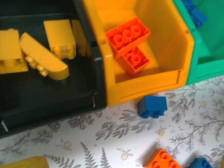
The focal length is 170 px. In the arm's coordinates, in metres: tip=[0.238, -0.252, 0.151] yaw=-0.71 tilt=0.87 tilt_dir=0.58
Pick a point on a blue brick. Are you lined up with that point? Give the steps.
Blue brick: at (151, 106)
Going straight down, the gripper lands at: (100, 166)
Offset right in the picture ≈ 0.059 m
Offset up in the picture ≈ 0.071 m
Picture right, in the arm's axes = (cos(yaw), sin(yaw)) = (cos(-0.71), sin(-0.71)) = (0.758, -0.652)
Picture up, in the arm's axes = (-sin(yaw), cos(yaw)) = (0.652, 0.758)
Move = offset right × picture right + offset up × picture up = 0.059 × (0.758, -0.652) + 0.071 × (0.652, 0.758) = (0.091, 0.015) m
Goal = tip + move = (0.238, -0.252) + (0.091, 0.015) = (0.329, -0.237) m
Distance to move = √(0.091² + 0.015²) = 0.092 m
Lined up (within 0.02 m)? 0.092 ≥ 0.02, so no
